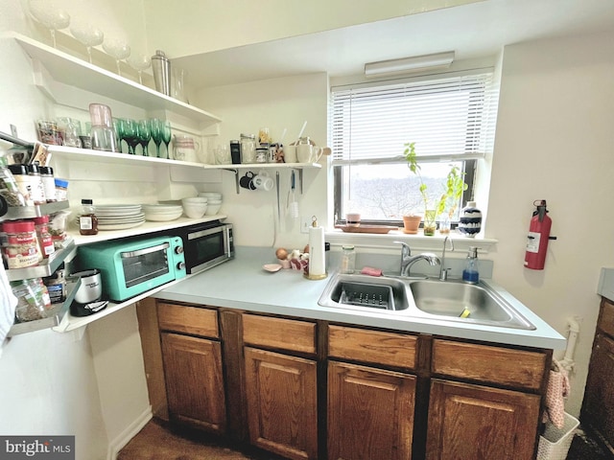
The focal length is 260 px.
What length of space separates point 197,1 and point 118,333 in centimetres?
187

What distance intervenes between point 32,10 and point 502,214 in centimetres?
234

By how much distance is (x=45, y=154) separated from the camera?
864mm

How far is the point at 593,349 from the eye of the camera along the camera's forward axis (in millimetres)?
1434

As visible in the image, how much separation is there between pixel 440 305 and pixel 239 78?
6.30 ft

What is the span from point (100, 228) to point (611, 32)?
8.51 ft

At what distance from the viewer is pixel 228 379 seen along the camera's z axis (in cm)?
137

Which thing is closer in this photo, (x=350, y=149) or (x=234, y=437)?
(x=234, y=437)

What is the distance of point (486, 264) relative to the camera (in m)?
1.53

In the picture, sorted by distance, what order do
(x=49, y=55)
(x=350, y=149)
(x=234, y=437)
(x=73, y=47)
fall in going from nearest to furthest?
(x=49, y=55)
(x=73, y=47)
(x=234, y=437)
(x=350, y=149)

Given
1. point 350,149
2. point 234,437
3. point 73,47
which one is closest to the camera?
point 73,47

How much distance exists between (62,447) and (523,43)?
288 cm

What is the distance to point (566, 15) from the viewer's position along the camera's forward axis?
1.13 metres

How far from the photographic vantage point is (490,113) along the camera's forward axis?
5.01 ft

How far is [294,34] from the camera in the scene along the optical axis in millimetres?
1254

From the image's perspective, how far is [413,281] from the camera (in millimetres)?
1514

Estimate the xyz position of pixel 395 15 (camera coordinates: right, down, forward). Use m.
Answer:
(0.38, -0.92, 1.11)

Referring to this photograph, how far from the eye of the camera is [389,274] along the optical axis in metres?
1.63

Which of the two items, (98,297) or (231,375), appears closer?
(98,297)

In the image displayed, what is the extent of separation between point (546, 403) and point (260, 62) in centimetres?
213

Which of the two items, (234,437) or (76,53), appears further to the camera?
(234,437)

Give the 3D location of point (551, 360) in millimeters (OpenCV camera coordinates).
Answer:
(905, 485, 958)

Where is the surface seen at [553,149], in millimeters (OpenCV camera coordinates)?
(1310, -432, 1376)
